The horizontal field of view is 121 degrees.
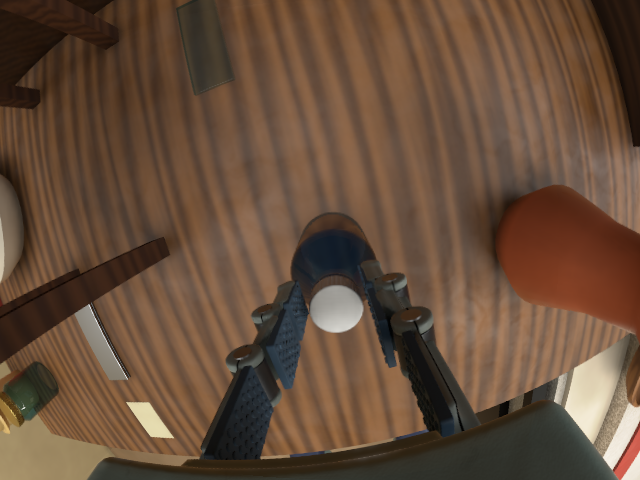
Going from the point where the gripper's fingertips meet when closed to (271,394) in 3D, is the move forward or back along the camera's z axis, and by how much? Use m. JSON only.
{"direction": "back", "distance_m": 0.055}

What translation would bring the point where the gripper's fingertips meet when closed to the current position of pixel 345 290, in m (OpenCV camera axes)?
(0.007, -0.007, 0.005)

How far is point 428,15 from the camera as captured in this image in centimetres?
26.6

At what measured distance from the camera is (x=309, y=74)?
29.0 cm

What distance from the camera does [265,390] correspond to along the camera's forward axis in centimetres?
11.0

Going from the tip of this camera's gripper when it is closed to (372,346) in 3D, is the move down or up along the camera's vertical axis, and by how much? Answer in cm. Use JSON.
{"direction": "down", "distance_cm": 9.7}

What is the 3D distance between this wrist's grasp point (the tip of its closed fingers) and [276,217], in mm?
180

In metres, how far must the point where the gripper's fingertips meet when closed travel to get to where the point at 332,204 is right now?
0.171

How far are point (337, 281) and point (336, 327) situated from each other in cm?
2.8

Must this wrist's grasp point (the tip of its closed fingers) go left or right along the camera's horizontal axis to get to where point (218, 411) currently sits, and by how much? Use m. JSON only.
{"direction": "left", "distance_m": 0.039}

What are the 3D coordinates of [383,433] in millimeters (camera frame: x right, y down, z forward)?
(98, 298, 396)

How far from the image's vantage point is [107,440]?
1.490ft

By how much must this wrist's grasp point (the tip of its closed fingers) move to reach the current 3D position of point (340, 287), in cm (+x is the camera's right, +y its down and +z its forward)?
(0.5, -0.9, 0.5)

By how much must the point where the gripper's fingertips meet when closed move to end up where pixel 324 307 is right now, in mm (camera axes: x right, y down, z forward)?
(-4, 4, 8)

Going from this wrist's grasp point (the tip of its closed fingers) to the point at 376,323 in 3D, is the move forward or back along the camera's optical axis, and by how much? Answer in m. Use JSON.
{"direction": "back", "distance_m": 0.043}

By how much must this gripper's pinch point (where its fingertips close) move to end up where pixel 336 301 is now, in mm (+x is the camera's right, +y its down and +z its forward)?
(2, 0, 7)

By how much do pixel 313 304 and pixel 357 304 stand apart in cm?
2.6

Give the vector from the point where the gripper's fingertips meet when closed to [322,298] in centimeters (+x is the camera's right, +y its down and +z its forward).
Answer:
(-0.6, -0.2, 0.6)

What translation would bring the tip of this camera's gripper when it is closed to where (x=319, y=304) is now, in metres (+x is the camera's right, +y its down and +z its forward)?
(-0.007, 0.002, 0.007)

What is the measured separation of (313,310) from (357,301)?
26 mm
